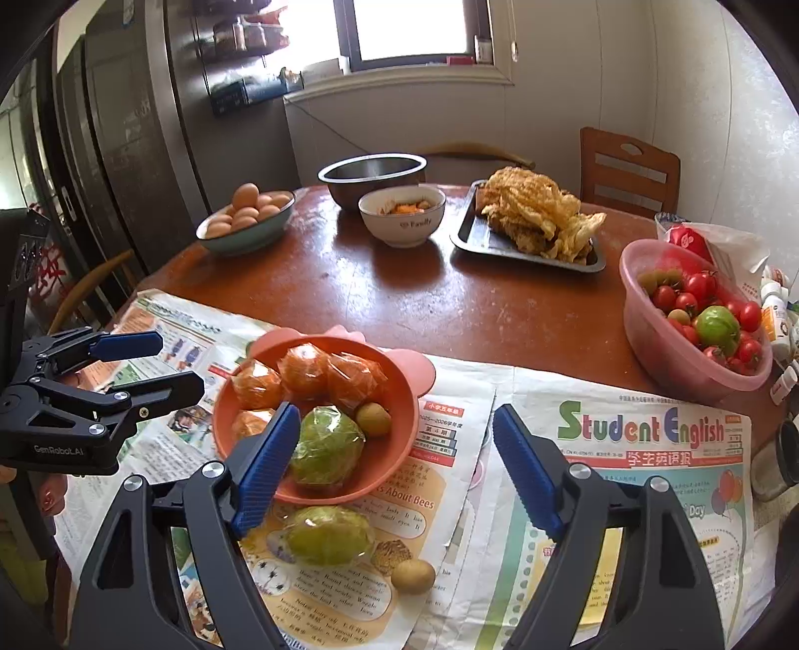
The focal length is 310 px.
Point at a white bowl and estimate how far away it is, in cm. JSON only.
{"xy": [400, 231], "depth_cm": 35.8}
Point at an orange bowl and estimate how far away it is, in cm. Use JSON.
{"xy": [409, 371], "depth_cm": 21.9}
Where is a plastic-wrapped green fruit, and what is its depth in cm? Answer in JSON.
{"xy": [323, 536], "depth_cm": 12.8}
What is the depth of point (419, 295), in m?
0.324
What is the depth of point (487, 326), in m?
0.281
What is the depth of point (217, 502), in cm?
6.1
